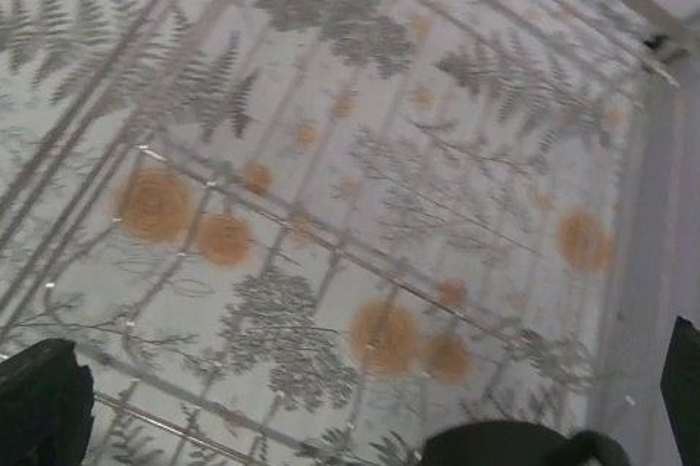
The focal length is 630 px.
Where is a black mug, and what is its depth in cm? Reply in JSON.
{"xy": [493, 456], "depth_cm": 25.5}
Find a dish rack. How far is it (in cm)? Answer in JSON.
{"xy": [330, 177], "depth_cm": 38.2}
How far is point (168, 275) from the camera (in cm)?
32.1
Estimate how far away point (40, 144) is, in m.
0.318
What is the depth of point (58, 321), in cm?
29.3
